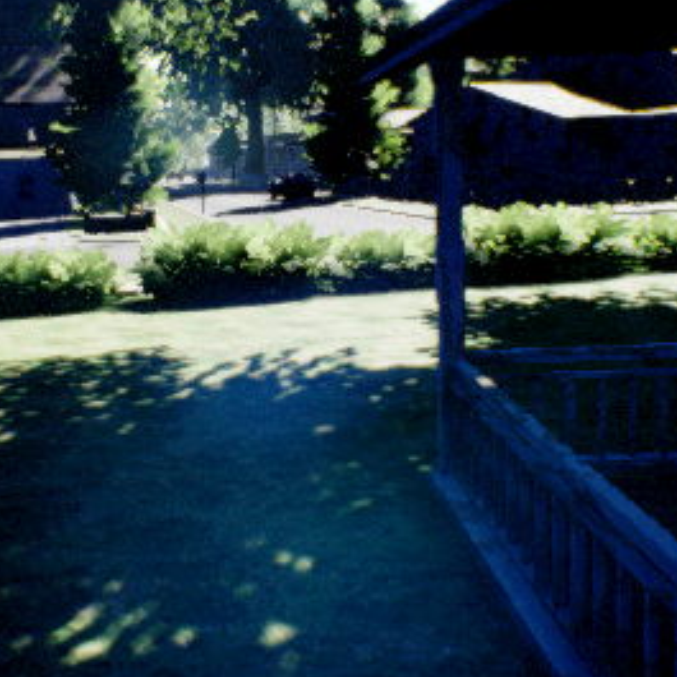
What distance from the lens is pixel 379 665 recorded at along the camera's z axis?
4952 mm

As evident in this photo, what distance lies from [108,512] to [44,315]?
950 cm

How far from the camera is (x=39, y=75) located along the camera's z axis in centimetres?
4961

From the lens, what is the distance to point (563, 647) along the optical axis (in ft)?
15.9

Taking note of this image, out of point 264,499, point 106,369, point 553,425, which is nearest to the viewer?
point 264,499

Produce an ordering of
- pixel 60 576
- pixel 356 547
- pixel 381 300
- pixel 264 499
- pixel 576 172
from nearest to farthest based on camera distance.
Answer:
pixel 60 576 → pixel 356 547 → pixel 264 499 → pixel 381 300 → pixel 576 172

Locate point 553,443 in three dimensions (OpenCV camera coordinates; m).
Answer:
(1.19, 0.57, 4.98)

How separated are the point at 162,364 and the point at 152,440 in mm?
3235

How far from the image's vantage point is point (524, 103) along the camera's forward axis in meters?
45.3

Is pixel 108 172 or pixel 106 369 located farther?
pixel 108 172

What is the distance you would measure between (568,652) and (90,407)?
6.40 metres

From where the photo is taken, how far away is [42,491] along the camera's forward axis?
720cm

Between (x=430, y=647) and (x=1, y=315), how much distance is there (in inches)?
500

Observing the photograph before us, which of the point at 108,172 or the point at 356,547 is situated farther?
the point at 108,172

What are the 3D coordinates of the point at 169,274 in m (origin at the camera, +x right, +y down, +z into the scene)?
(-3.43, -1.30, 16.27)

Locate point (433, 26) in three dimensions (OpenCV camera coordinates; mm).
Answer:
(516, -1717, 4430)

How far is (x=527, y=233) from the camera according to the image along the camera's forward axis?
18.2 metres

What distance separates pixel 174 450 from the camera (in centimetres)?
822

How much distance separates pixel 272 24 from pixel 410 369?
238 feet

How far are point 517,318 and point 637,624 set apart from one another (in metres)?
9.56

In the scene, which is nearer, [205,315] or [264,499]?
[264,499]

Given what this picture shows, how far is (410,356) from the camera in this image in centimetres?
1194

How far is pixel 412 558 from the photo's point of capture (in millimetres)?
6182
